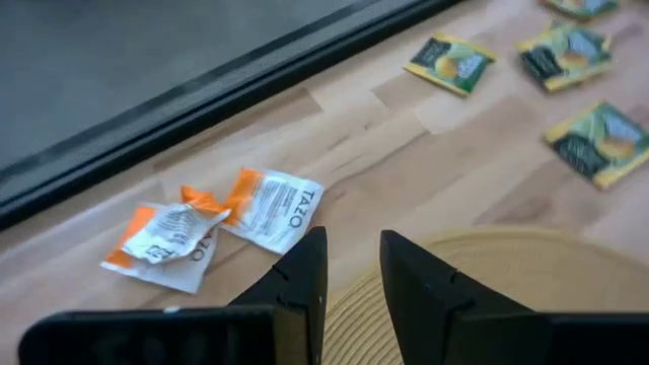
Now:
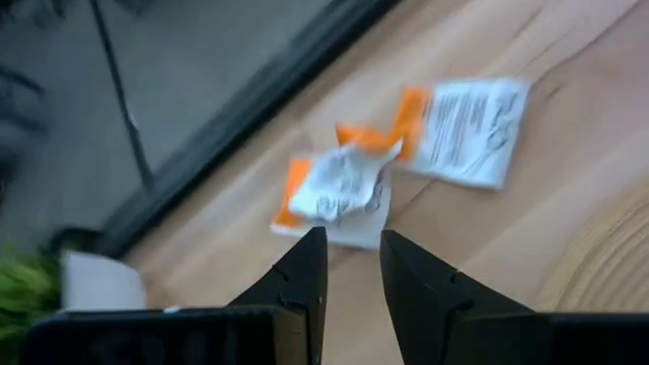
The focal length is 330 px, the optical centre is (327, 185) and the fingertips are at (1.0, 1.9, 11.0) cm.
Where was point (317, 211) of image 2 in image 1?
[146, 255]
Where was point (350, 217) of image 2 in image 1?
[173, 264]
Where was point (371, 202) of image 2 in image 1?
[193, 254]
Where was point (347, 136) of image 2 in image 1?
[189, 197]
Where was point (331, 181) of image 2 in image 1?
[166, 231]
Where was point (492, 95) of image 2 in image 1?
[300, 189]
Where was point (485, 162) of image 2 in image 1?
[285, 236]
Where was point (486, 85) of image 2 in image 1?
[298, 181]
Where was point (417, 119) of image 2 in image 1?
[247, 194]
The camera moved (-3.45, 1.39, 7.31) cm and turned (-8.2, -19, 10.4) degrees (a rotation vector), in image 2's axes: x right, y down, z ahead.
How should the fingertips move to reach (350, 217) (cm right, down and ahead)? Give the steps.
Match in image 1: (173, 264)
Lens distortion: small
Corrected for the turn = (173, 264) rotated by (8.2, 19, -10.4) degrees = (305, 225)
Shift in x = 305 - 350 = -45 px
Pixels from centre = 305 - 327 = -22 px
Depth = (focal length · move right - pixels from centre · move ahead) / shift = (330 · (-3.45) - (-22) · 7.31) / (-45) = (-1138.5 - (-160.82)) / (-45) = -977.68 / (-45) = 21.7 cm
Right of the camera = (x - centre x) · depth / focal length = (350 - 327) · 21.7 / 330 = 1.5 cm
Down from the camera = (y - centre y) · depth / focal length = (217 - 185) · 21.7 / 330 = 2.1 cm
Offset = (right, down, depth) - fingertips = (1.5, 2.1, 21.7) - (1.0, 1.9, 11.0) = (0.5, 0.2, 10.7) cm
If I closed now, would that point be between the fingertips? no
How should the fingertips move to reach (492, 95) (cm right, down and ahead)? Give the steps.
Match in image 1: (300, 189)
Lens distortion: small
Corrected for the turn = (300, 189) rotated by (8.2, 19, -10.4) degrees = (408, 136)
Shift in x = 408 - 492 = -84 px
Pixels from centre = 408 - 327 = 81 px
Depth = (focal length · move right - pixels from centre · move ahead) / shift = (330 · (-3.45) - 81 · 7.31) / (-84) = (-1138.5 - 592.11) / (-84) = -1730.61 / (-84) = 20.6 cm
Right of the camera = (x - centre x) · depth / focal length = (492 - 327) · 20.6 / 330 = 10.3 cm
Down from the camera = (y - centre y) · depth / focal length = (95 - 185) · 20.6 / 330 = -5.6 cm
Offset = (right, down, depth) - fingertips = (10.3, -5.6, 20.6) - (1.0, 1.9, 11.0) = (9.3, -7.5, 9.6) cm
If I closed now, would that point be between the fingertips? no
